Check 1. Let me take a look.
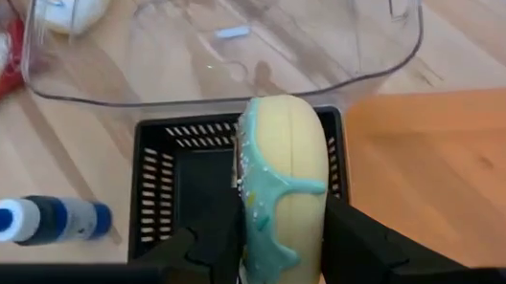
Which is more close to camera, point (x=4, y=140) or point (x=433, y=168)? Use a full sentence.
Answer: Weighing point (x=4, y=140) against point (x=433, y=168) for camera distance, the nearer is point (x=433, y=168).
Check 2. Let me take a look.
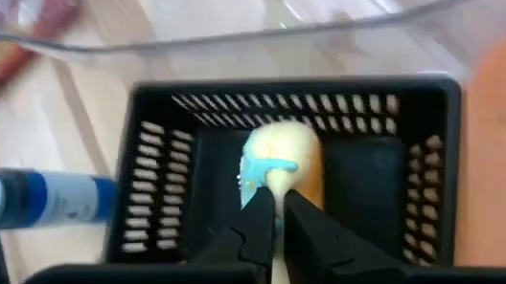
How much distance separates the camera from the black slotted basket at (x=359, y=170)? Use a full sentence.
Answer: The black slotted basket at (x=359, y=170) lies at roughly 16.9 cm from the camera.
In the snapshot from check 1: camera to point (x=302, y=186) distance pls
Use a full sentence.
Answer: The picture puts point (x=302, y=186) at a depth of 8.1 cm.
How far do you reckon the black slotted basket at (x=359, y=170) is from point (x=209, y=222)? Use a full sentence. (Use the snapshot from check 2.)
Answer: distance from the black slotted basket at (x=359, y=170) to point (x=209, y=222) is roughly 9.7 cm
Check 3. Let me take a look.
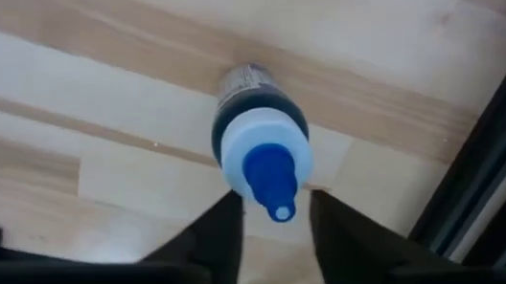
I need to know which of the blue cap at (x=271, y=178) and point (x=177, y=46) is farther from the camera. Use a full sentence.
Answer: Of the blue cap at (x=271, y=178) and point (x=177, y=46), the one sitting further away is point (x=177, y=46).
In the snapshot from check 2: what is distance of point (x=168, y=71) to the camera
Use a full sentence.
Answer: Looking through the camera, point (x=168, y=71) is about 23.5 cm away.
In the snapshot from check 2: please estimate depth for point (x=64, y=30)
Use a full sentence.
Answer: The picture puts point (x=64, y=30) at a depth of 29.5 cm.
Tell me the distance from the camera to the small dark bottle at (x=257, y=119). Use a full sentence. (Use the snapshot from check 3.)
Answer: The distance from the camera to the small dark bottle at (x=257, y=119) is 9.7 cm.
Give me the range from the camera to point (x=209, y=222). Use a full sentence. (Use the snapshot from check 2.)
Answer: The distance from the camera to point (x=209, y=222) is 19.7 cm.
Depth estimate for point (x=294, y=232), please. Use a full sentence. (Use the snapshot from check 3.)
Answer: The distance from the camera to point (x=294, y=232) is 22.6 cm.
